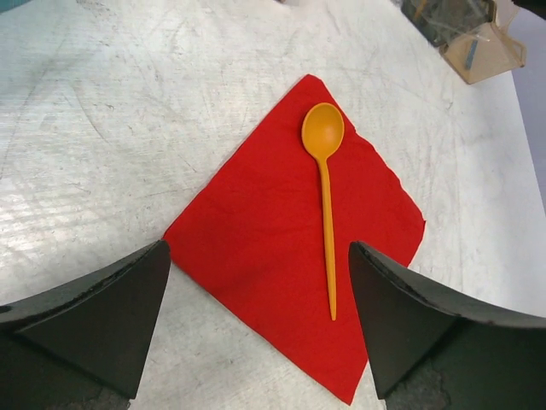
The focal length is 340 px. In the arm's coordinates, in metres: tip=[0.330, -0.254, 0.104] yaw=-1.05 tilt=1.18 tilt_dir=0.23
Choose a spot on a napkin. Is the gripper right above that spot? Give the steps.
Napkin: at (247, 238)
Where the gripper would land: (193, 256)
Offset right in the image ≈ 0.040 m
Offset up in the image ≈ 0.014 m
Image right, in the arm's axes = (cos(yaw), sin(yaw)) = (cos(-1.05), sin(-1.05)) = (0.498, -0.867)
Image up, in the arm's axes = (-sin(yaw), cos(yaw)) = (0.867, 0.498)
Move = offset right * image right + offset up * image up = 0.040 * (0.498, -0.867) + 0.014 * (0.867, 0.498) = (0.032, -0.028) m
Goal = tip + move = (0.330, -0.254) + (0.032, -0.028) = (0.362, -0.282) m
Distance to move = sqrt(0.032^2 + (-0.028)^2) = 0.043 m
Lined up (within 0.02 m)? 0.043 >= 0.02, so no
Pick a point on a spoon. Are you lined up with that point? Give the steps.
Spoon: at (322, 130)
Where the gripper would land: (193, 256)
Offset right in the image ≈ 0.101 m
Offset up in the image ≈ 0.108 m
Image right, in the arm's axes = (cos(yaw), sin(yaw)) = (cos(-1.05), sin(-1.05)) = (0.498, -0.867)
Image up, in the arm's axes = (-sin(yaw), cos(yaw)) = (0.867, 0.498)
Move = offset right * image right + offset up * image up = 0.101 * (0.498, -0.867) + 0.108 * (0.867, 0.498) = (0.144, -0.034) m
Goal = tip + move = (0.330, -0.254) + (0.144, -0.034) = (0.474, -0.288) m
Distance to move = sqrt(0.144^2 + (-0.034)^2) = 0.148 m
Lined up (within 0.02 m)? 0.148 >= 0.02, so no
